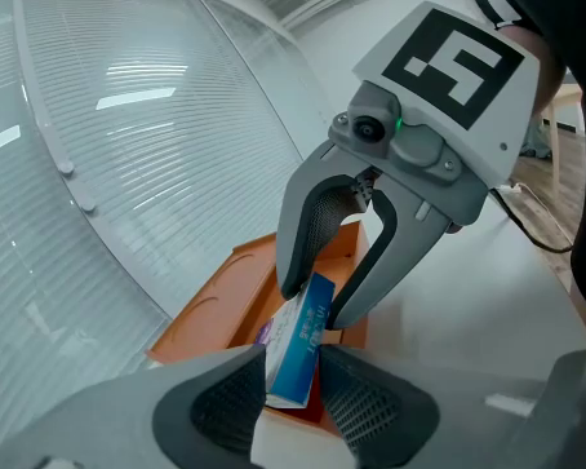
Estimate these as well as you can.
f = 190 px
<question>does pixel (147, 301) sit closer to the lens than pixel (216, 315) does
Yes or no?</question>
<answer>No</answer>
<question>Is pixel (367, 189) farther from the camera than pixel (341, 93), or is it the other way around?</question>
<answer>The farther one is pixel (341, 93).</answer>
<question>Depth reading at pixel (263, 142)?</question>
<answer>About 915 mm from the camera.</answer>
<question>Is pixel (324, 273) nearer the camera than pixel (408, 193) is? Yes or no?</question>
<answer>No</answer>
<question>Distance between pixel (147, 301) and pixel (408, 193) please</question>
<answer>I'd say 528 mm.</answer>
